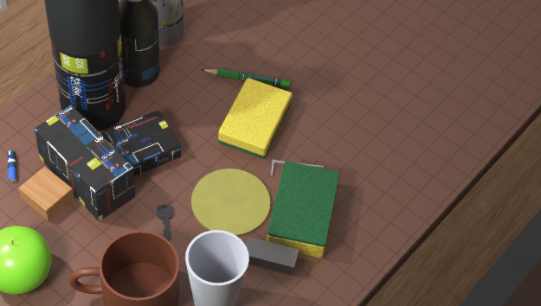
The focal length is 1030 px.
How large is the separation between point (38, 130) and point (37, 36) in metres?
1.465

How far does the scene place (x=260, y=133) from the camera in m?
1.361

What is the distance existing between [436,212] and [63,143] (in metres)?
0.484

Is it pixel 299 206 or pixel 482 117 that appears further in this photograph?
pixel 482 117

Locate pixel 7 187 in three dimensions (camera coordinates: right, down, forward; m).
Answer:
(-0.338, 0.044, 1.315)

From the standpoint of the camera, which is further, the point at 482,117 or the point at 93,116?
the point at 482,117

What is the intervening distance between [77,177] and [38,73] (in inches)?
55.99

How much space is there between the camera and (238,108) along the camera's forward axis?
138.3cm

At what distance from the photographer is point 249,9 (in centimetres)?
152.6

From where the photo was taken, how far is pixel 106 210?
1289mm

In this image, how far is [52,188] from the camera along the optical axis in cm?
128.7

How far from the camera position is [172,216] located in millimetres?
1307

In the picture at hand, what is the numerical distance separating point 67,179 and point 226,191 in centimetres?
20.3

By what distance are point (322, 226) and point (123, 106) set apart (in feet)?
1.061

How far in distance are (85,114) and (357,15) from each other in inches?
17.53

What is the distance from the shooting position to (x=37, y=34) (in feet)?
8.842

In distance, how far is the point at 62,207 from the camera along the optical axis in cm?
129.9

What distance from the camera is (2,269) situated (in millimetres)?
1174

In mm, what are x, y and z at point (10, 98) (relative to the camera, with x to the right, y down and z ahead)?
(-651, -138, 2566)

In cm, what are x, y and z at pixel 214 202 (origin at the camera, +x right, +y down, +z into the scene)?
(-7.2, 6.4, 131.9)
